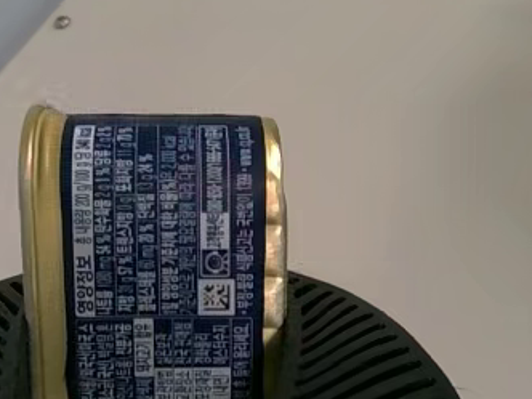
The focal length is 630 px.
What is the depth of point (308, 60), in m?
0.414
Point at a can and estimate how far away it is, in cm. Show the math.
Position in the image: (164, 329)
Endpoints: (34, 333), (282, 321)
Apparent size = √((282 − 34)² + (333 − 321)²) = 248 px
Actual size ≈ 4.5 cm
Depth = focal length × actual size / apparent size = 630 × 4.5 / 248 = 11.4 cm
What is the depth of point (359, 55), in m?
0.406
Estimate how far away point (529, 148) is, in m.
0.341
